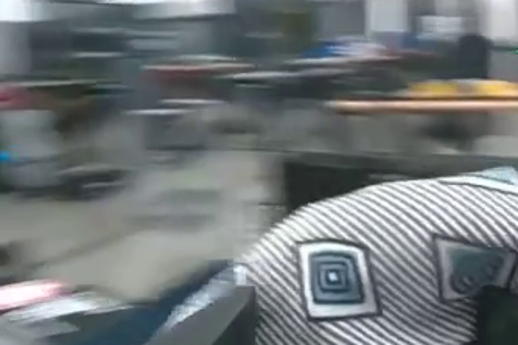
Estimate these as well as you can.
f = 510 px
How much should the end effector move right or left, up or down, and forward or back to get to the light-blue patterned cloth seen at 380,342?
Right: 0 mm; down: 6 mm; back: 5 mm.
